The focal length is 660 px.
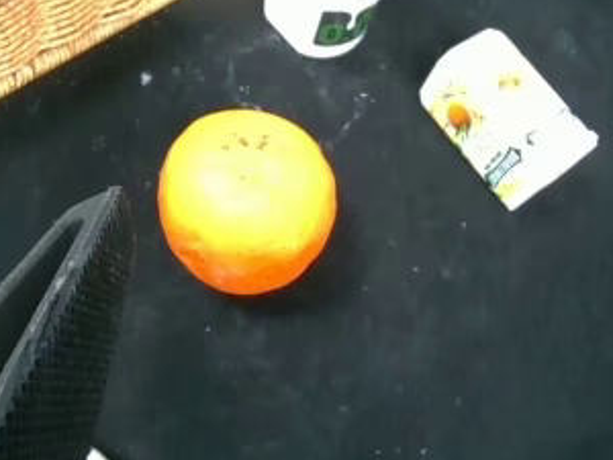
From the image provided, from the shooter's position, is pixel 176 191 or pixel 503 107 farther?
pixel 503 107

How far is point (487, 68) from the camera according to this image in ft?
1.057

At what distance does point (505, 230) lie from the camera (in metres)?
0.334

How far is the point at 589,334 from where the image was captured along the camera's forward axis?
0.321m

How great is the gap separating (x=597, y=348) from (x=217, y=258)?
195 mm

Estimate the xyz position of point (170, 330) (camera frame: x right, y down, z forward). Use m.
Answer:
(-0.058, 0.043, 0.286)

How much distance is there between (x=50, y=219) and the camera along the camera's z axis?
29.4 centimetres

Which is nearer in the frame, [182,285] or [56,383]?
[56,383]

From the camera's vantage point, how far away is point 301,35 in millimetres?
339

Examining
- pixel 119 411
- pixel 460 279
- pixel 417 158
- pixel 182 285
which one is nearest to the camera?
pixel 119 411

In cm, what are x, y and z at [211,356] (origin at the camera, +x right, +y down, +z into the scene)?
(-4.0, 5.4, 28.5)

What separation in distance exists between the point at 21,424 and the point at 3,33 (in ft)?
0.817

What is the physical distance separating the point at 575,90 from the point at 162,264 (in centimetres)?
25.3

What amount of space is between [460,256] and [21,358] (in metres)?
0.268

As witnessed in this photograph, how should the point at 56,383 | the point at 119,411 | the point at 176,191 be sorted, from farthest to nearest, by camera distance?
1. the point at 119,411
2. the point at 176,191
3. the point at 56,383

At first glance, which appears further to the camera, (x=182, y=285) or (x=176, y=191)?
(x=182, y=285)

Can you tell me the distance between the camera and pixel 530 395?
0.304 metres

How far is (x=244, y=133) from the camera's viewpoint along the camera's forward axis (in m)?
0.249

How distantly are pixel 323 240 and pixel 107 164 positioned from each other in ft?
0.375

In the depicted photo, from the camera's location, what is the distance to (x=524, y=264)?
0.329 m

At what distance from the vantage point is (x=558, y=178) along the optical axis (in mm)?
352

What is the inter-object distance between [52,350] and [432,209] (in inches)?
10.42

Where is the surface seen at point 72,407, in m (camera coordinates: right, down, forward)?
(-0.032, 0.025, 0.092)
